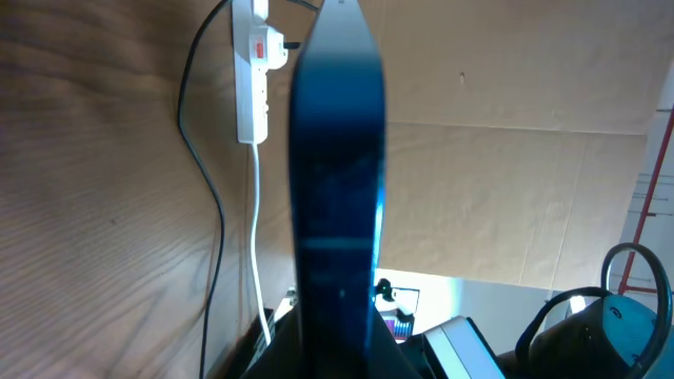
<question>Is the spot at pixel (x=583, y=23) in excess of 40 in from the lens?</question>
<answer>No</answer>
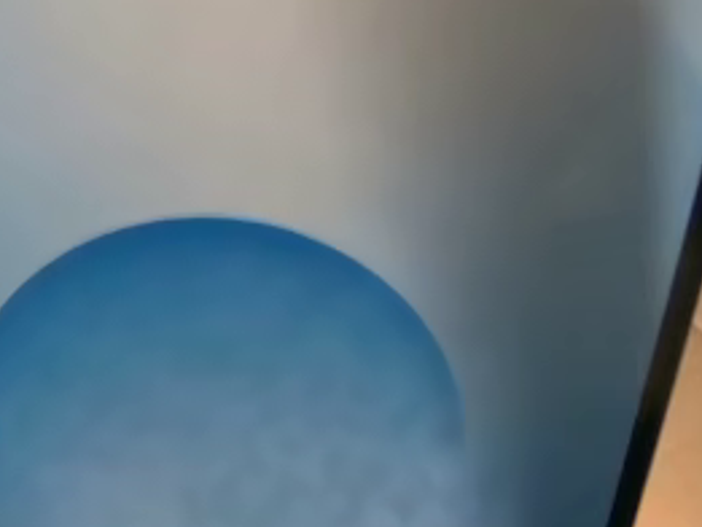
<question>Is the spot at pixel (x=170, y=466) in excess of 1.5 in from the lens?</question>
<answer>Yes</answer>
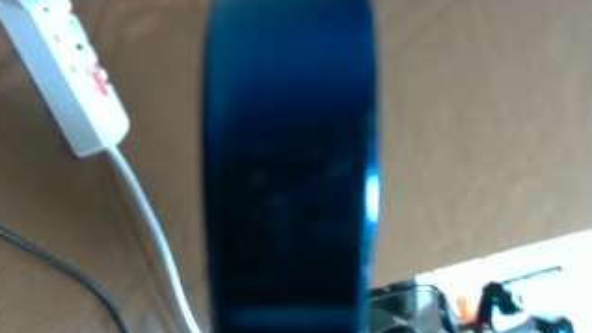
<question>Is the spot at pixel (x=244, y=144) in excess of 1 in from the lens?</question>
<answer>Yes</answer>
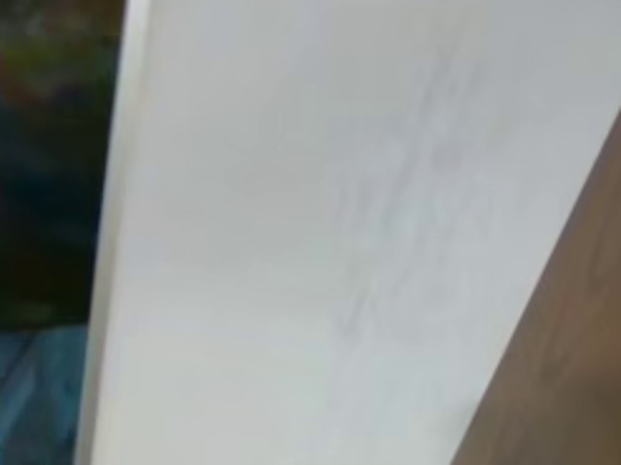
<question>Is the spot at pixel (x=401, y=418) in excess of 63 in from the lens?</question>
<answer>No</answer>
